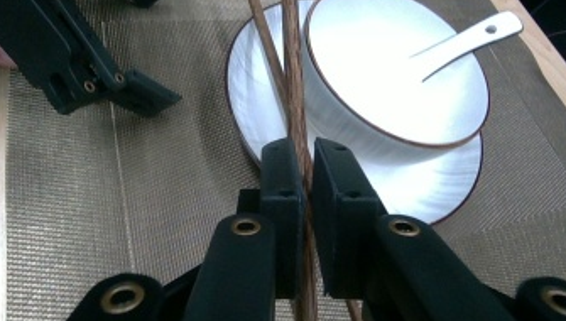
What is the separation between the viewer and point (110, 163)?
0.21m

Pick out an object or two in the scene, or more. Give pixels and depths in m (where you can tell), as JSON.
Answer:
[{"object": "woven placemat", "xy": [80, 196], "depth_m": 0.192}, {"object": "brown chopstick", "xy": [293, 61]}, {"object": "white plate", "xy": [435, 181], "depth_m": 0.249}, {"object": "white bowl", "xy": [382, 70], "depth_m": 0.231}, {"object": "white spoon", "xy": [472, 38], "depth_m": 0.225}]

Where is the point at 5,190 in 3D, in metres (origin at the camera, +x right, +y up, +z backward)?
(-0.144, -0.015, -0.183)

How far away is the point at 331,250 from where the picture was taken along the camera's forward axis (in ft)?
0.26

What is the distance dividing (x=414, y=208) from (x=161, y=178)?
0.15 meters

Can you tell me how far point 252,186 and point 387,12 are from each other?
138mm

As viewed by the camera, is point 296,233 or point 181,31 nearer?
point 296,233

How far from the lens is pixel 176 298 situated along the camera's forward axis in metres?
0.06

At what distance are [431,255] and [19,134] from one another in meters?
0.22

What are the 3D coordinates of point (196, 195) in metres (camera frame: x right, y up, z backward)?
(-0.050, -0.020, -0.212)

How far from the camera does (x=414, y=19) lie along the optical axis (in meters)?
0.23

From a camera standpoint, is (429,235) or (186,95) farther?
(186,95)

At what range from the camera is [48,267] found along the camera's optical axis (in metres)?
0.17

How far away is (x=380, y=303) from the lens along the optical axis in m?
0.07

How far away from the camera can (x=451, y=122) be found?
0.700ft

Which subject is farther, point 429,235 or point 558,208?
point 558,208

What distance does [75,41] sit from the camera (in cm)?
15.3

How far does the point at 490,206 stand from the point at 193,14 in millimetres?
264
